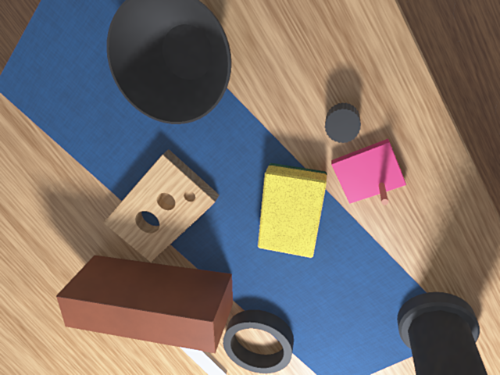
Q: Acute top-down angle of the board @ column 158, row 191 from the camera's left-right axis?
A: 48°.
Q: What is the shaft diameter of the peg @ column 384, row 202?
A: 0.007 meters.
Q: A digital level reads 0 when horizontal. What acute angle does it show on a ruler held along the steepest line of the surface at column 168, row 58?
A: 1°.
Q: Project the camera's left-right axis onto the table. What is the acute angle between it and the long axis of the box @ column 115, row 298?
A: 0°.
